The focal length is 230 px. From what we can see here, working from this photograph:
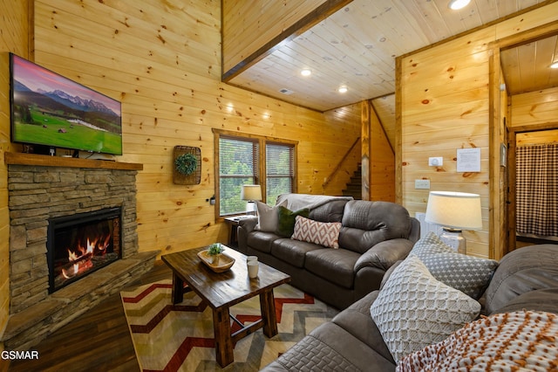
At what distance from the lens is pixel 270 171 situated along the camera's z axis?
4.70 metres

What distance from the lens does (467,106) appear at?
97.2 inches

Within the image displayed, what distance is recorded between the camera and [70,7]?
2.61m

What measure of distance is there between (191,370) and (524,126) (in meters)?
5.41

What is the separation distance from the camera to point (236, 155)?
13.8 feet

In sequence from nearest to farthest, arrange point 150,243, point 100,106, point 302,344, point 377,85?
point 302,344 → point 100,106 → point 150,243 → point 377,85

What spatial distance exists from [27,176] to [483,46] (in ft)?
14.4

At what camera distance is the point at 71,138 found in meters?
2.24

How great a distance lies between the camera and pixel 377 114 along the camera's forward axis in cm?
462

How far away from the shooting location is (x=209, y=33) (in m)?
3.72

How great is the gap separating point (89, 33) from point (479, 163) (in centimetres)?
467

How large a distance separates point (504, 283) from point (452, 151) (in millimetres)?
2113

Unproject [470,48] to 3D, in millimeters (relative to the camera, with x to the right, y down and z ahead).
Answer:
(2035, -1460, 2426)

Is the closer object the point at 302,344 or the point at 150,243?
the point at 302,344

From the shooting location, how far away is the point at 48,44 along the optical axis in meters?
2.48

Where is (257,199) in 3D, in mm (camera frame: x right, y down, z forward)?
(-354, 224, 3781)

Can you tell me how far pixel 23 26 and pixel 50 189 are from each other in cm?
173

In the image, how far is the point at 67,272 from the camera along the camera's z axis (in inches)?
88.9

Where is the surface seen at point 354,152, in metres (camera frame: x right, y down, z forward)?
(2.15, -0.96, 6.50)

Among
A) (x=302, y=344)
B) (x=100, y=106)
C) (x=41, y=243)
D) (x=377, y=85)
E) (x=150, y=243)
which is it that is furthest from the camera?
(x=377, y=85)

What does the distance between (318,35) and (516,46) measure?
6.39 ft

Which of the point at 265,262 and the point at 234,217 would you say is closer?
the point at 265,262
